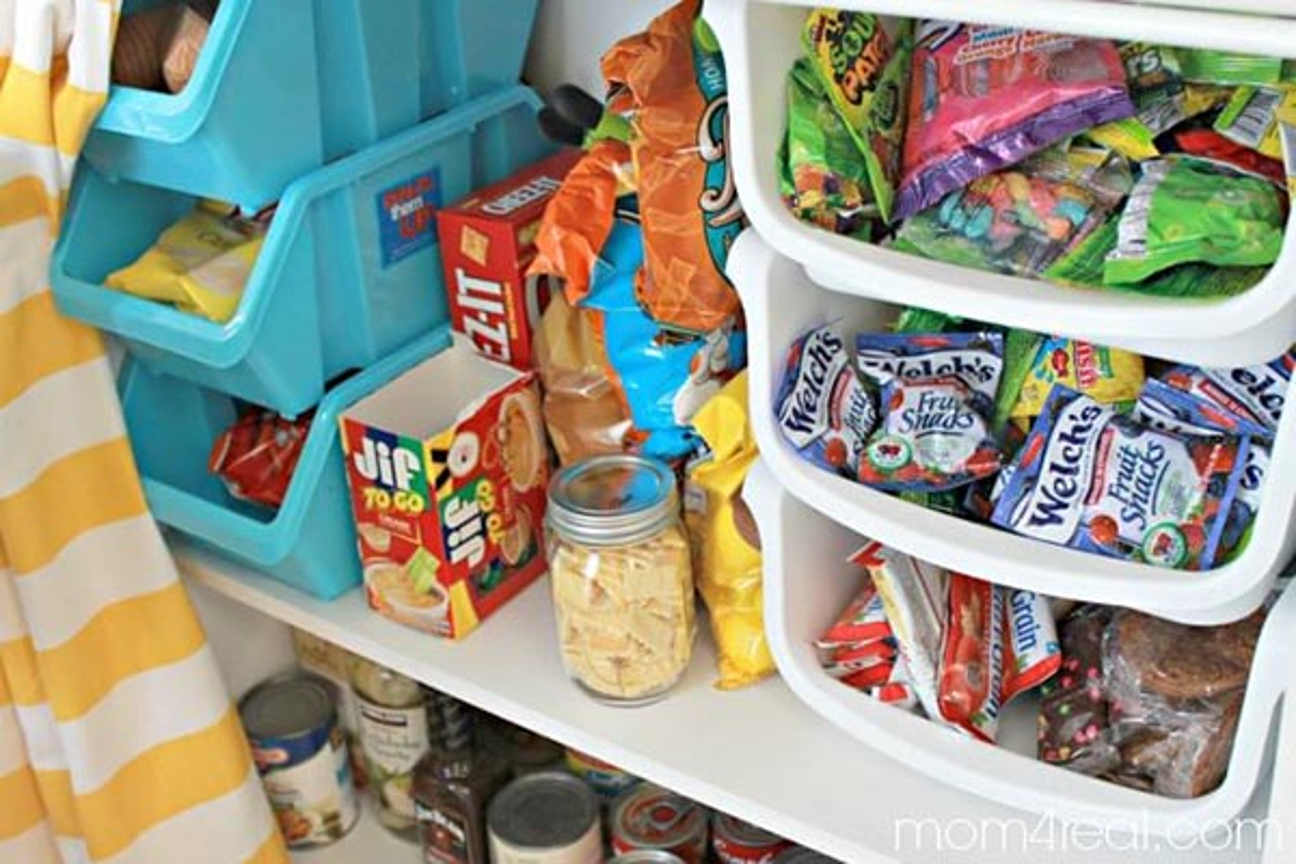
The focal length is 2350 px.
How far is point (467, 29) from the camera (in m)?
1.437
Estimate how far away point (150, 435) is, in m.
1.518
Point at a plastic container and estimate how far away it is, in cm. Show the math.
Location: (303, 260)
Edges: (83, 320), (549, 152)
Span in pixels = sqrt((549 - 83)^2 + (320 - 152)^2) = 495 px
Actual span: about 30.0 cm
Depth = focal length * actual span / span in pixels = 2350 * 30.0 / 495 = 142.4 cm
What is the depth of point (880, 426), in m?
1.267
